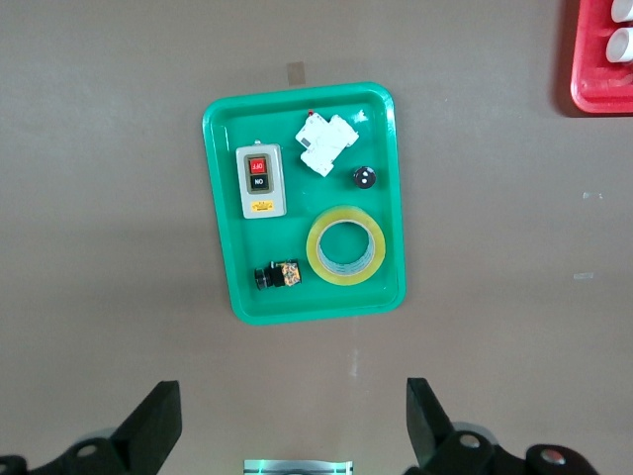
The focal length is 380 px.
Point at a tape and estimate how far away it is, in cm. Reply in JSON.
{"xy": [339, 274], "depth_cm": 55.0}
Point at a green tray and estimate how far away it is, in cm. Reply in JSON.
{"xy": [269, 118], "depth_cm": 54.1}
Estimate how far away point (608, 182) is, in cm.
56.3
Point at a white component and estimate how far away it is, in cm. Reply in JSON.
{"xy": [323, 138], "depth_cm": 51.6}
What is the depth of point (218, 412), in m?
0.651
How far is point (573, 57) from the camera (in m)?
0.525
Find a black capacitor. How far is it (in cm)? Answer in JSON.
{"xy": [363, 175], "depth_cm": 51.3}
